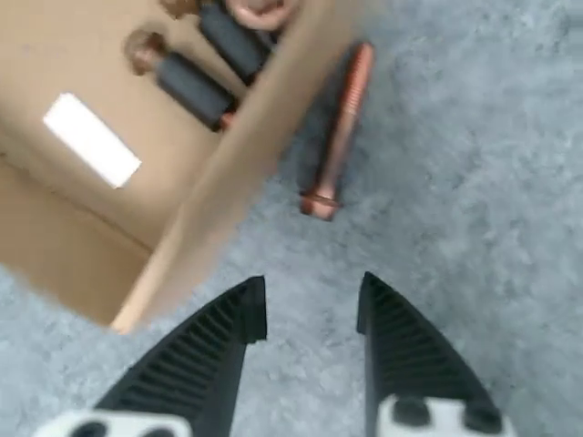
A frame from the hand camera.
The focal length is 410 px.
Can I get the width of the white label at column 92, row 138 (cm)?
Approximately 2.1 centimeters.
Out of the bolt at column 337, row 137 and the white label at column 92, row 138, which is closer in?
The bolt is closest.
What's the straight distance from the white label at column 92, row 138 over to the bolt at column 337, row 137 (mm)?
I get 116 millimeters.
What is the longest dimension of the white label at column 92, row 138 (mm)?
Looks like 51 millimeters.
